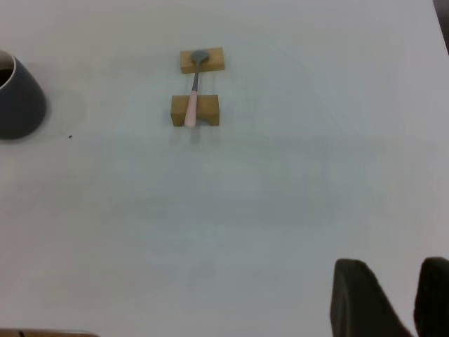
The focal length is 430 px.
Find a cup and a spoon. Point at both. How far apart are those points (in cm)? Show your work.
Cup: at (17, 98), depth ≈ 49.7 cm
Spoon: at (191, 105), depth ≈ 54.1 cm
Gap across the image ≈ 19.7 cm
Depth gap = 54.1 - 49.7 = 4.4 cm
Distance = √(gap across the image² + depth gap²) = √(19.7² + 4.4²) = 20.2 cm
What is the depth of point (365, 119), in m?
0.548
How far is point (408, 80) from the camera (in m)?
0.577
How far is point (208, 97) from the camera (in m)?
0.550
